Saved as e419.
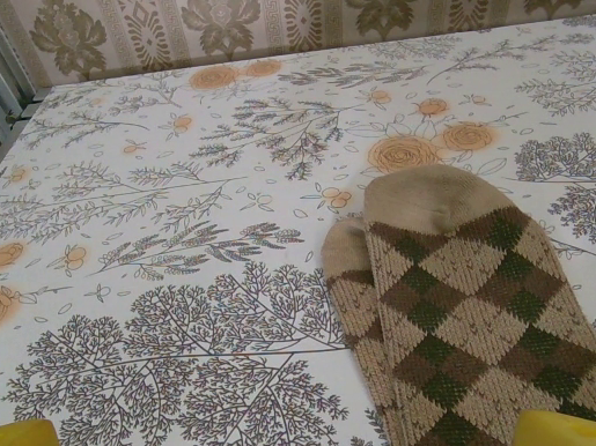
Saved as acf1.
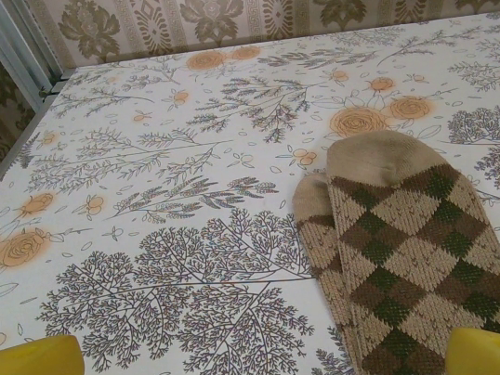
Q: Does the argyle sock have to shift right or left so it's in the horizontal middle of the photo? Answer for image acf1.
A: left
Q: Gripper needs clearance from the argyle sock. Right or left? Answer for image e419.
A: left
